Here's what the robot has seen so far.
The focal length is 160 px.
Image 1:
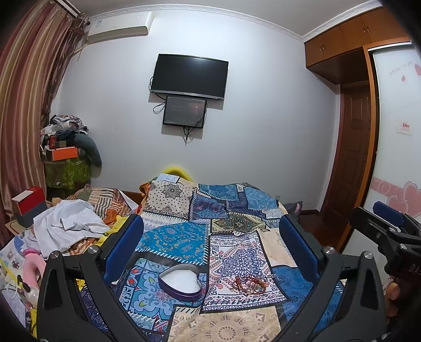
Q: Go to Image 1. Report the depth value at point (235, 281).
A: 0.297 meters
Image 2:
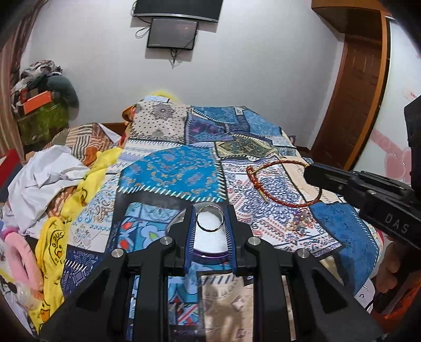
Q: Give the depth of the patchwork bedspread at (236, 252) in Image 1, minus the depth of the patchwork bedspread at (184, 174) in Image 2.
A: 0.062 meters
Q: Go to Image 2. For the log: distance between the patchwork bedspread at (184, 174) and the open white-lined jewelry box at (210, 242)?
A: 0.183 meters
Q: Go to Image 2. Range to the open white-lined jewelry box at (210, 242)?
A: 0.214 meters
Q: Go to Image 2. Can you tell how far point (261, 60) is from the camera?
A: 1.298 meters
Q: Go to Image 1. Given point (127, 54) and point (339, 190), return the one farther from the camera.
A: point (339, 190)
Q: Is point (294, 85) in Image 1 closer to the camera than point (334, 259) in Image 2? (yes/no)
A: no
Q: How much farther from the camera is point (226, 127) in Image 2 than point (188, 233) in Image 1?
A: 0.240 meters
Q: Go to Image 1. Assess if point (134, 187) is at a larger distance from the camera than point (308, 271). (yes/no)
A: yes
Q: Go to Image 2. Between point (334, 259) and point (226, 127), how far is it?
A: 0.717 meters
